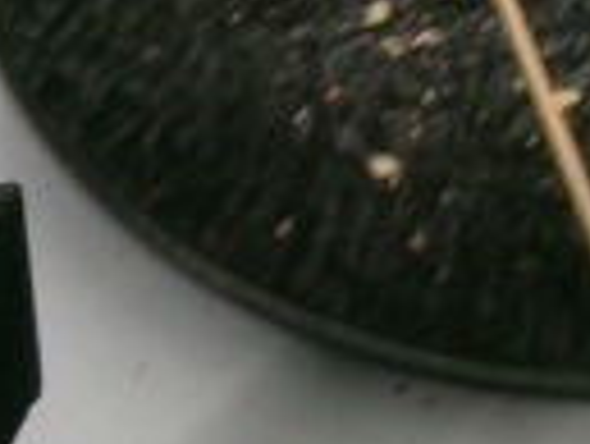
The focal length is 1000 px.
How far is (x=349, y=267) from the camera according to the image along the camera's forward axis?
140 millimetres

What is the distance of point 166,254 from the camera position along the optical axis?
13.8 centimetres

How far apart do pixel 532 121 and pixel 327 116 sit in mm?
33

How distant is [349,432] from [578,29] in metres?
0.078

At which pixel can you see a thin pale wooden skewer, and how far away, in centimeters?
[546,98], 16.0 centimeters

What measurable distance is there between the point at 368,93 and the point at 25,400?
0.082 meters

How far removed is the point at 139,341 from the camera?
0.157 meters

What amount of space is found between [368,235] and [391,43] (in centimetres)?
3.9

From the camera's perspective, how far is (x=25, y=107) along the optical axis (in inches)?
5.88

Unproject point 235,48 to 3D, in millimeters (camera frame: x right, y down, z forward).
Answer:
(-10, -29, 164)

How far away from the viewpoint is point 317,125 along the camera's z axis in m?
0.157

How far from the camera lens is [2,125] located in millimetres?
174

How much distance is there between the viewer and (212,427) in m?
0.151

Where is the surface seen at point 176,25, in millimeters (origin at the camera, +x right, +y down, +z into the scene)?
(-20, -33, 164)

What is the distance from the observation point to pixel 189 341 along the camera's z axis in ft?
0.515
